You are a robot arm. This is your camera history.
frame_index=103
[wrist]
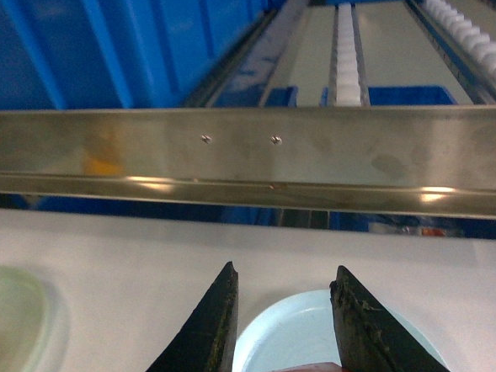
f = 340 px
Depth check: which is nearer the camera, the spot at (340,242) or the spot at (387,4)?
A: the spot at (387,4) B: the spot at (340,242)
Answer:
B: the spot at (340,242)
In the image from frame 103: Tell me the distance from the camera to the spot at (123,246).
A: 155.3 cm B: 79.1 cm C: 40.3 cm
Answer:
C: 40.3 cm
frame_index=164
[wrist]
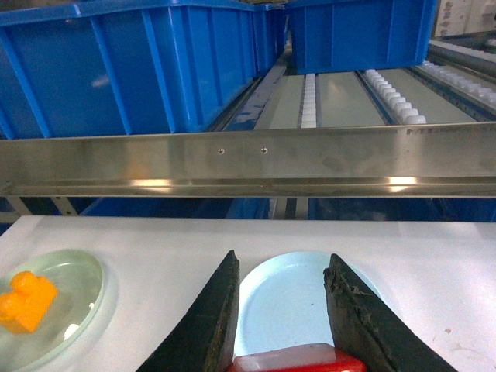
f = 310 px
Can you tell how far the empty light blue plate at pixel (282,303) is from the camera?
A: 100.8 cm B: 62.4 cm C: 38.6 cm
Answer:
C: 38.6 cm
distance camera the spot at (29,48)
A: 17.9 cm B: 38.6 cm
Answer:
B: 38.6 cm
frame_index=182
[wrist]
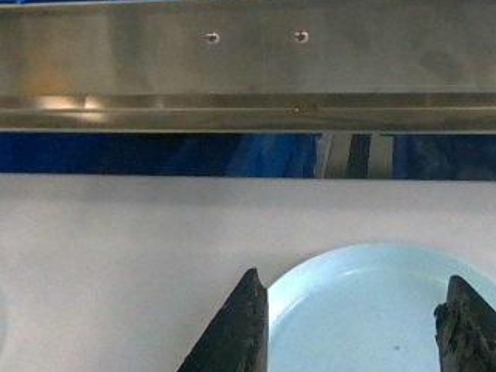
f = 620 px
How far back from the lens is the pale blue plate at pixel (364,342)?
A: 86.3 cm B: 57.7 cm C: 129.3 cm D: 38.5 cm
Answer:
D: 38.5 cm
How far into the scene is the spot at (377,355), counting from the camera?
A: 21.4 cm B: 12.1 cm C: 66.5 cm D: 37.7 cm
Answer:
D: 37.7 cm
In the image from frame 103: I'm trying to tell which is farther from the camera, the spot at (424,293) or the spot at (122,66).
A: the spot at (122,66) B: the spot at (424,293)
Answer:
B: the spot at (424,293)
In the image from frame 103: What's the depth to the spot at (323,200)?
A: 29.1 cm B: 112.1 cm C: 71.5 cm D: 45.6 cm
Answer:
A: 29.1 cm
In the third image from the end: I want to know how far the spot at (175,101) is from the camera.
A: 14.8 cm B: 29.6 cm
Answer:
B: 29.6 cm
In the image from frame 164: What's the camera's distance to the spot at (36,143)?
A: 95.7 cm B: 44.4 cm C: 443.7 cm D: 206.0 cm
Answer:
B: 44.4 cm
